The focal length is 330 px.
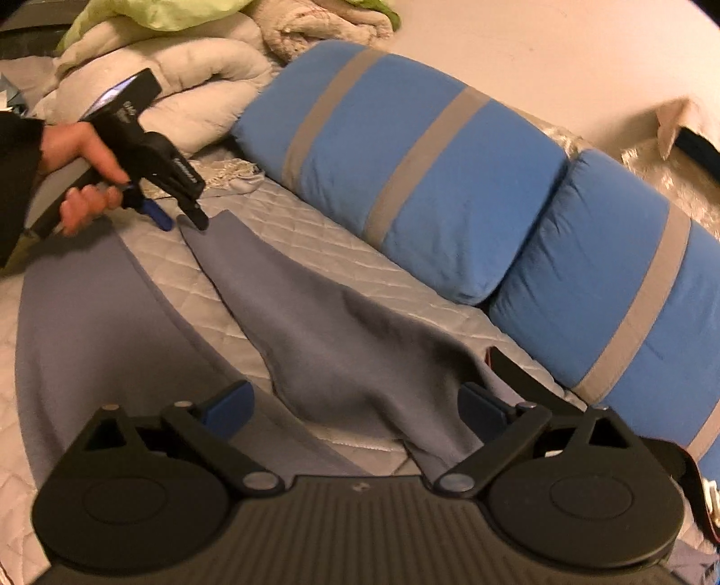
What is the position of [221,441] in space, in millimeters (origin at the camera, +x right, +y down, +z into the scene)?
(-32, 32, 68)

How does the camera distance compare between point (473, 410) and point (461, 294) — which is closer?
point (473, 410)

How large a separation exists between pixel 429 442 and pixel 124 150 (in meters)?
0.349

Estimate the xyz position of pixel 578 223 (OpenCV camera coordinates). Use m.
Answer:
(0.301, -0.111, 0.372)

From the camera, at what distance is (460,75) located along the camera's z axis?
736mm

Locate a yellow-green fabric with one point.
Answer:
(149, 17)

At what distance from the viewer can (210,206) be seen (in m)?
0.465

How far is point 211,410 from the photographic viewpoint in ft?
0.298

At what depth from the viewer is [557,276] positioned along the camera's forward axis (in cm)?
38.8

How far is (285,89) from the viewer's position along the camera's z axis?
0.552 metres

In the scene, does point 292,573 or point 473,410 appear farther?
point 473,410

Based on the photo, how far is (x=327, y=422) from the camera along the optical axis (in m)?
0.223

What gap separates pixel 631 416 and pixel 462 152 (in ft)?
1.492

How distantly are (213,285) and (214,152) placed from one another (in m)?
0.492

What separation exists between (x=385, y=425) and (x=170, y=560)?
206 millimetres

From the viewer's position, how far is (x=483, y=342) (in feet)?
1.305

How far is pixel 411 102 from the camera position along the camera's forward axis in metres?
0.471
